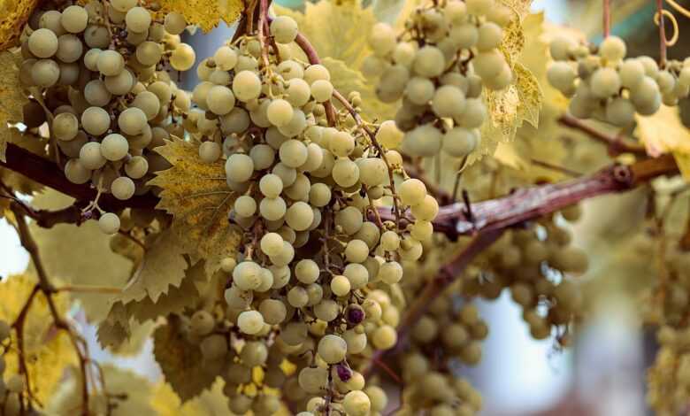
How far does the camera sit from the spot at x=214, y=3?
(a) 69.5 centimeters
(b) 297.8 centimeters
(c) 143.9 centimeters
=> a
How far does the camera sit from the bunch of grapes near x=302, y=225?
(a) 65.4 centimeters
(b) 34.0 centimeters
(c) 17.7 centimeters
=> a
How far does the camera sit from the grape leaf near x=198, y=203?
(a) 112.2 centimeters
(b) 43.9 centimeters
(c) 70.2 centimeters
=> c
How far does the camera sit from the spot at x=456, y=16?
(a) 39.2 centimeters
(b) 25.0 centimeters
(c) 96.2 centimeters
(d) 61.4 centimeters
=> d
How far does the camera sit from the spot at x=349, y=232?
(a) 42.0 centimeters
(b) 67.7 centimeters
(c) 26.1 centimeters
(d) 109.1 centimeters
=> b
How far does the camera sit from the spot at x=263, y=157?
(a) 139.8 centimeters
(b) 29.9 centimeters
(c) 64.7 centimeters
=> c
